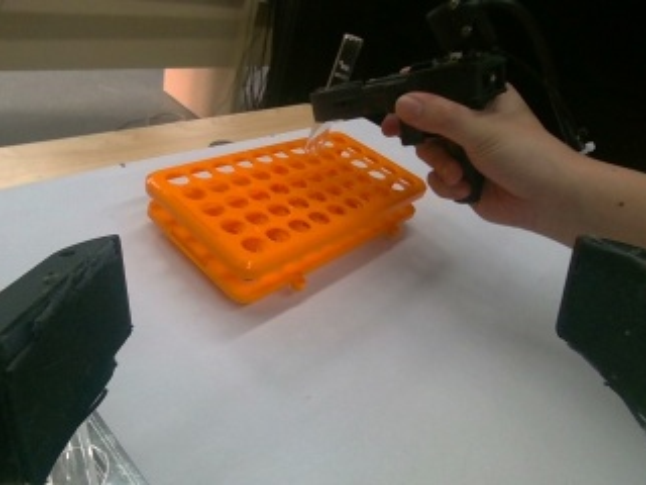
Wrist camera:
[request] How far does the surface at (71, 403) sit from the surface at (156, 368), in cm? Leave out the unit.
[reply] 20.0
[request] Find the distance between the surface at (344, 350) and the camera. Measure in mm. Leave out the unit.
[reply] 305
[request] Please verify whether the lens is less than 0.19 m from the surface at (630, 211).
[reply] No.
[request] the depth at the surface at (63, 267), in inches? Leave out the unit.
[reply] 2.8
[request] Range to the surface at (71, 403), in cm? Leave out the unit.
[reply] 6.7
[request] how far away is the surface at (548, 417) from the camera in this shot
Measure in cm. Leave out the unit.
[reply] 30.9
